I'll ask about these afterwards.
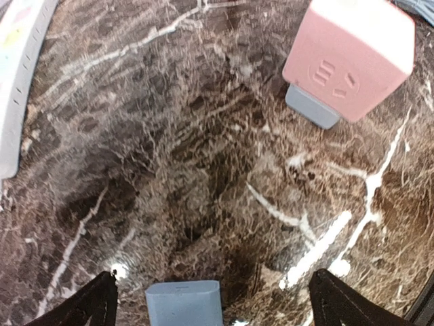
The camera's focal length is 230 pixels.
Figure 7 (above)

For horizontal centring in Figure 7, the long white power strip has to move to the right.
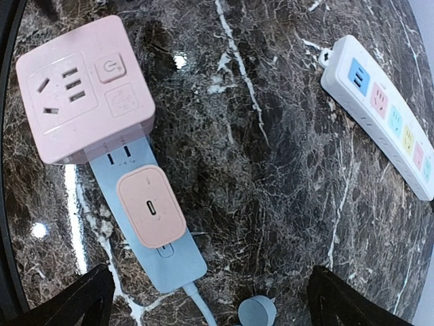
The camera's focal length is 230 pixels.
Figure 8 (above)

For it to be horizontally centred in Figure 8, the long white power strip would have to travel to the left.
